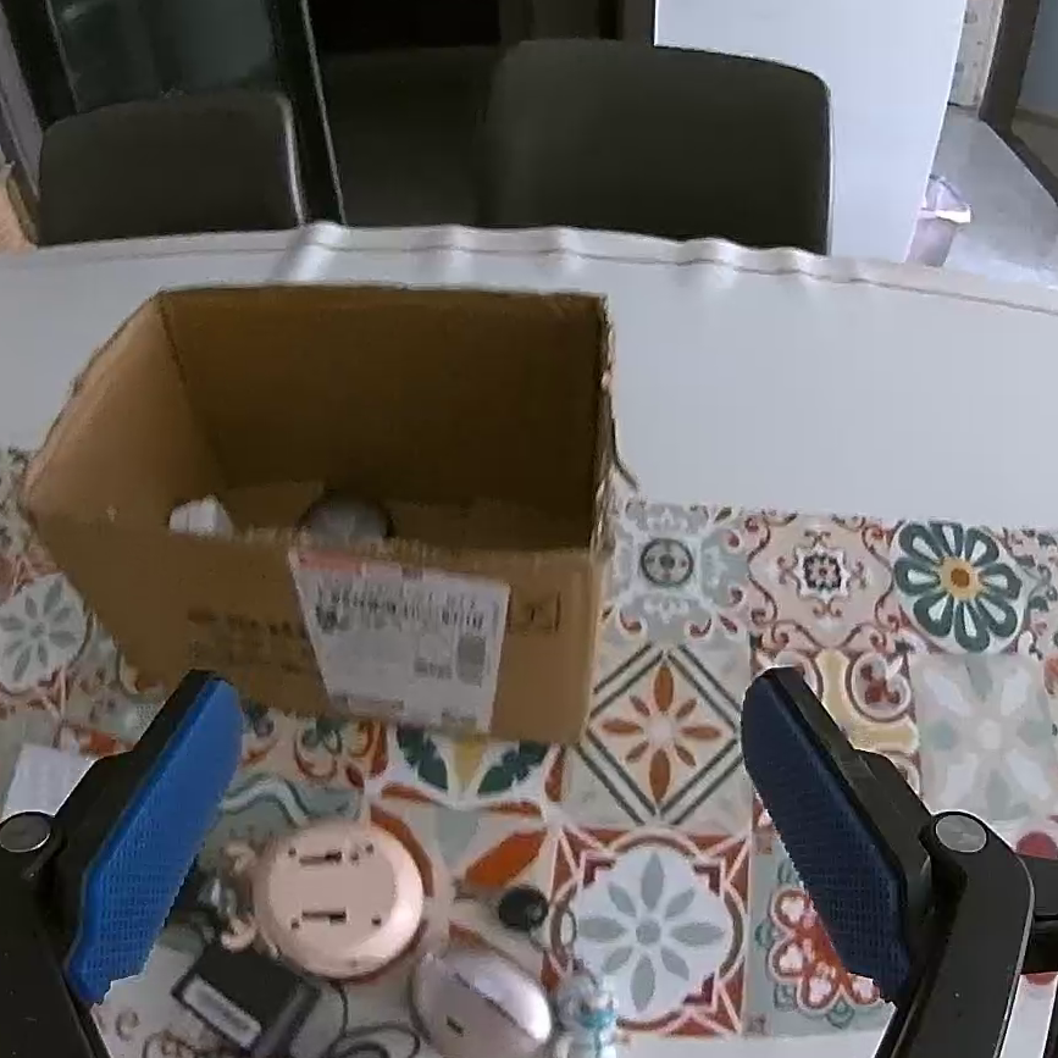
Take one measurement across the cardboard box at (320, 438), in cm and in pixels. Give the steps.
Real span ≈ 20.8 cm
Edge pixels: (298, 713), (333, 287)
Span in pixels = sqrt((333 - 298)^2 + (713 - 287)^2) = 427 px
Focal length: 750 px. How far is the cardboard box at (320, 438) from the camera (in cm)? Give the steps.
Depth = focal length * real span / span in pixels = 750 * 20.8 / 427 = 36.5 cm
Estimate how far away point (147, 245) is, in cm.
70.0
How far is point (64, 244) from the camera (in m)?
0.779
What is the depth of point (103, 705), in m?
0.369
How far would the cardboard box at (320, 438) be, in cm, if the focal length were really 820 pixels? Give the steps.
Depth = focal length * real span / span in pixels = 820 * 20.8 / 427 = 39.9 cm
